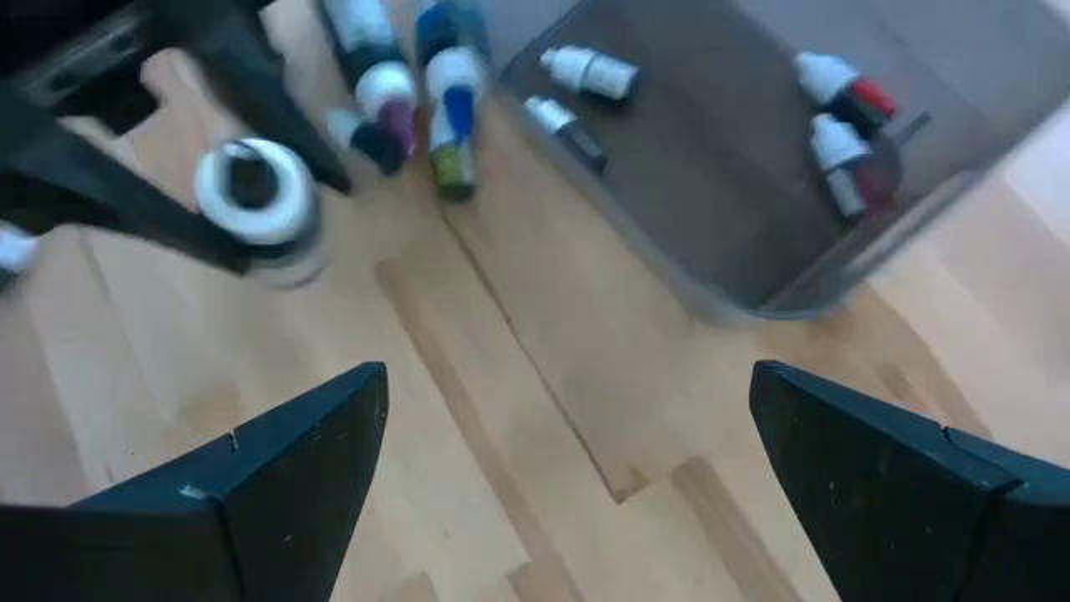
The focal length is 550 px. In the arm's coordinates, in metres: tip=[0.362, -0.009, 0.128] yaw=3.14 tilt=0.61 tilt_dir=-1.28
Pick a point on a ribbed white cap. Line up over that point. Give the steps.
Ribbed white cap: at (826, 74)
Spot straight below the gripper: (618, 409)
Gap right in the image ≈ 0.097 m
Gap up in the image ≈ 0.144 m
Image right, in the arm's axes = (cos(yaw), sin(yaw)) = (cos(3.14), sin(3.14)) = (-1.000, 0.002)
Image up, in the arm's axes = (-sin(yaw), cos(yaw)) = (-0.002, -1.000)
Move = gap right * image right + gap up * image up = 0.097 * (-1.000, 0.002) + 0.144 * (-0.002, -1.000) = (-0.097, -0.144) m
Goal = tip + move = (0.362, -0.009) + (-0.097, -0.144) = (0.265, -0.153) m
Length of the move = sqrt((-0.097)^2 + (-0.144)^2) = 0.174 m
Lined up before moving (within 0.02 m)? 0.174 >= 0.02, so no
